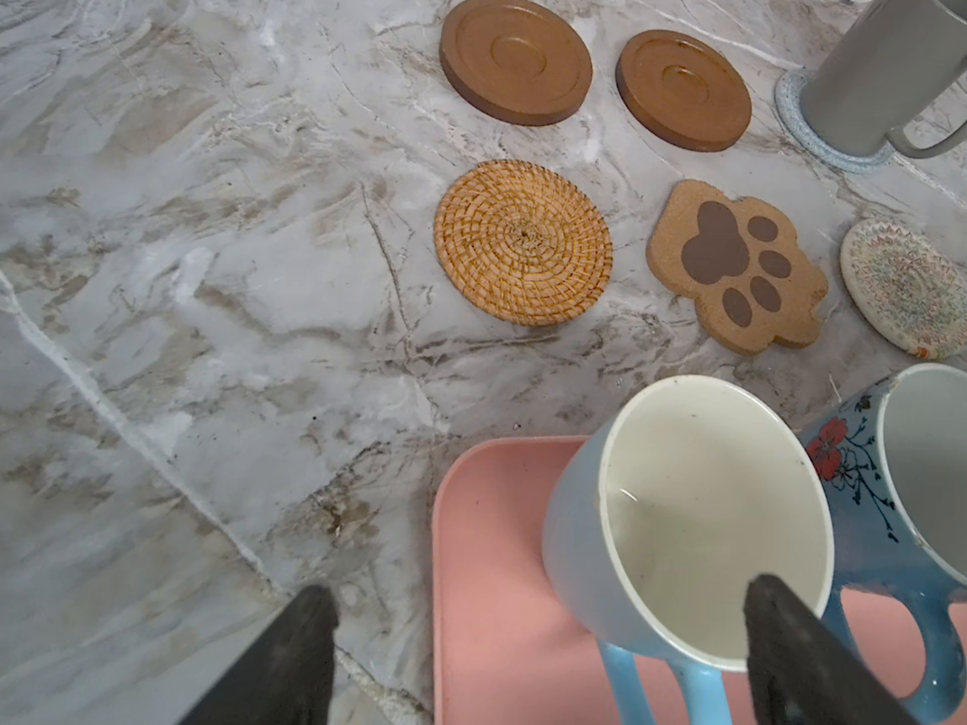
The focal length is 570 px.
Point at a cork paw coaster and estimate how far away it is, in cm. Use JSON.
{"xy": [725, 248], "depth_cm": 36.8}
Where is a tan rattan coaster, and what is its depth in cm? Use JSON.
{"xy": [523, 234], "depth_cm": 33.2}
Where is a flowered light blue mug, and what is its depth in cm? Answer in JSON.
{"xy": [927, 455], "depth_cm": 25.0}
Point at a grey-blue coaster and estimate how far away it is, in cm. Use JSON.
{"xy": [786, 93], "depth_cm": 46.6}
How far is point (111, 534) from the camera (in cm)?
22.0
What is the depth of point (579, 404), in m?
0.30
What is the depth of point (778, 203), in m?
0.41
